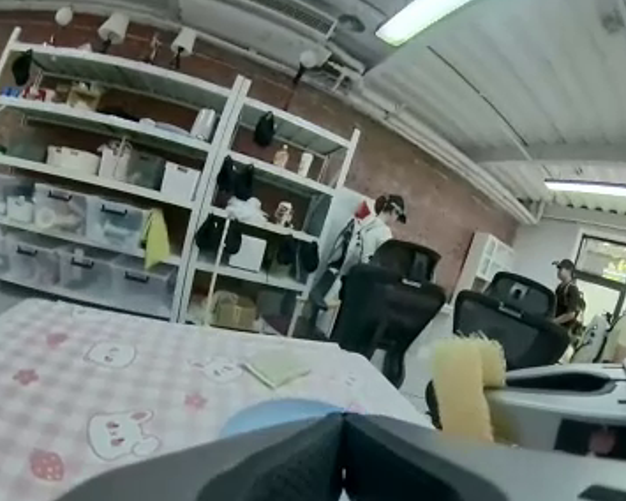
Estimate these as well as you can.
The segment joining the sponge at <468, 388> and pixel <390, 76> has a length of 306.8 cm.
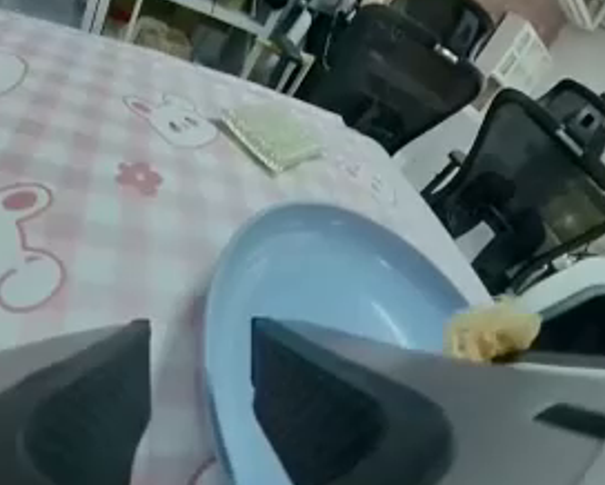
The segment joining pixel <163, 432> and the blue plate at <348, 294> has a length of 12.9 cm.
